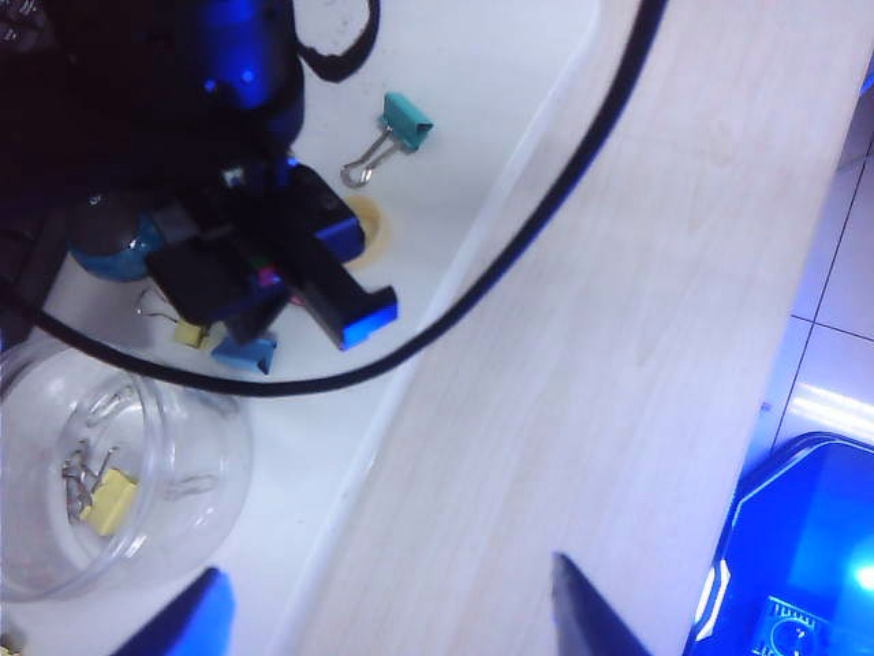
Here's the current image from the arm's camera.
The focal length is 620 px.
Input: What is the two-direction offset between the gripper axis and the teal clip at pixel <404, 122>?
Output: 0.6 in left and 0.9 in up
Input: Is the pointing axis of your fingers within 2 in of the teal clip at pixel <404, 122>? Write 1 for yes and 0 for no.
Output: 1
